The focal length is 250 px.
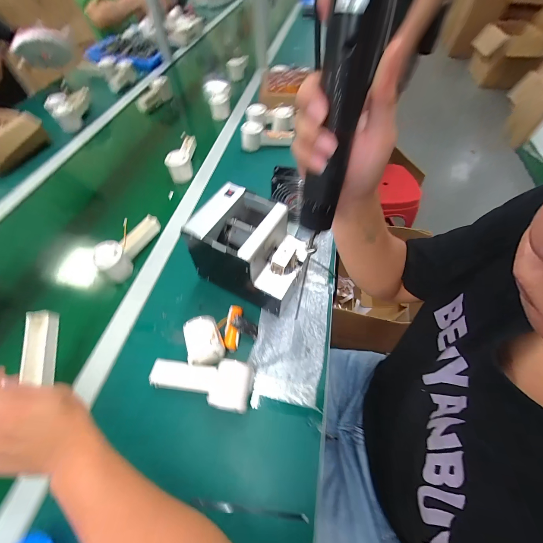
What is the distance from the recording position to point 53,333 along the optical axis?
13.81 inches

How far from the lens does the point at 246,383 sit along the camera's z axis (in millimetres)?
359

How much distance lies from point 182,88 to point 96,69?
43.3 cm

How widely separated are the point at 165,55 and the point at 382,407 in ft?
5.100

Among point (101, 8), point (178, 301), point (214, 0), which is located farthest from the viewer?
point (214, 0)

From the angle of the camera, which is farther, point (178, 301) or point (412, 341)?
point (178, 301)

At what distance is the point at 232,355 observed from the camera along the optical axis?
0.416 meters

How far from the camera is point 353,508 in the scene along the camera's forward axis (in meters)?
0.408

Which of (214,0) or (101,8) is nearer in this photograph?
(101,8)

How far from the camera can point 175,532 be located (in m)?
0.221

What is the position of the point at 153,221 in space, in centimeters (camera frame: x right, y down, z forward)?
(-25.9, -10.9, 54.2)

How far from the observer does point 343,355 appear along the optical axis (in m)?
0.581

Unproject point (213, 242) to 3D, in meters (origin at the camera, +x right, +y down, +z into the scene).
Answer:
(-0.085, -0.043, 0.367)

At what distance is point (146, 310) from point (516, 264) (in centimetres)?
48.2

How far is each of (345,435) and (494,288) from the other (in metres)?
0.391

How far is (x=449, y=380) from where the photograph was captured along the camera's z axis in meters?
0.270

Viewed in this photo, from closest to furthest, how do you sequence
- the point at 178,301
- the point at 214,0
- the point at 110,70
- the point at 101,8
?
the point at 178,301
the point at 110,70
the point at 101,8
the point at 214,0

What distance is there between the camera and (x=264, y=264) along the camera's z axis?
42.4 cm

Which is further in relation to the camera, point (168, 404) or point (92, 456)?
point (168, 404)

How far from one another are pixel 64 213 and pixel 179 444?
178.2 cm

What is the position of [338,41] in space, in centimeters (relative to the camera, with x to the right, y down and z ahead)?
(4.6, -15.6, 16.8)

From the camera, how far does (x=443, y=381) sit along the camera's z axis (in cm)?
27.7

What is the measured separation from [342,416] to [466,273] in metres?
0.370
